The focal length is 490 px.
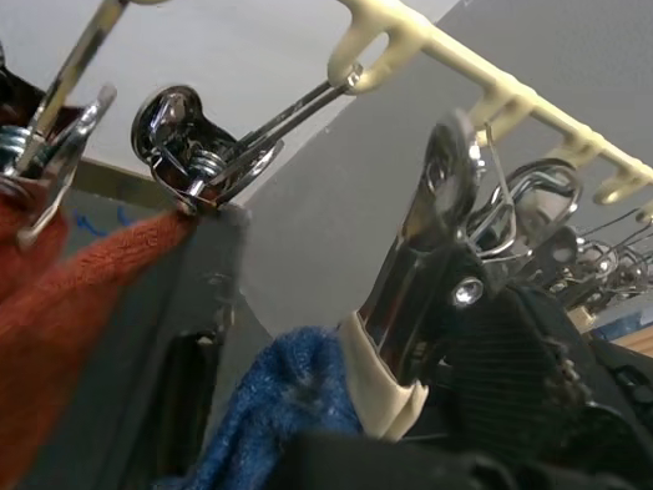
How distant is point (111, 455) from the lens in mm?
77

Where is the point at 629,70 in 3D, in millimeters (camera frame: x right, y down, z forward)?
(442, -254, 706)

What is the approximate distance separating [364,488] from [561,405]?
0.050 metres

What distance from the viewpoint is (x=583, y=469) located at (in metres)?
0.082

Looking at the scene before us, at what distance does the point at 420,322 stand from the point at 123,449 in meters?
0.051

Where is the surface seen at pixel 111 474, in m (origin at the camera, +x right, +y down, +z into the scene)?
(-0.033, 0.035, 0.075)

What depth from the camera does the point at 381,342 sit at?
8.2 cm

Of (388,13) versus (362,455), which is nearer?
(362,455)

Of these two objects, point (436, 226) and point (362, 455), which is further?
point (436, 226)

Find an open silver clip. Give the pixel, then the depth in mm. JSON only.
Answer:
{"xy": [423, 240], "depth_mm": 85}

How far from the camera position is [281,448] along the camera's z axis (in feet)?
0.253

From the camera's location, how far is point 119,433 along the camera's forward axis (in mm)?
79

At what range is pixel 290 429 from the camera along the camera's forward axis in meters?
0.080

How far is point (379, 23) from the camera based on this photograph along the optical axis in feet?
0.364

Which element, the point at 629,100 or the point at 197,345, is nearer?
the point at 197,345

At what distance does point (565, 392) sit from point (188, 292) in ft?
0.206

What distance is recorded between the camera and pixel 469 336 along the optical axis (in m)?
0.086
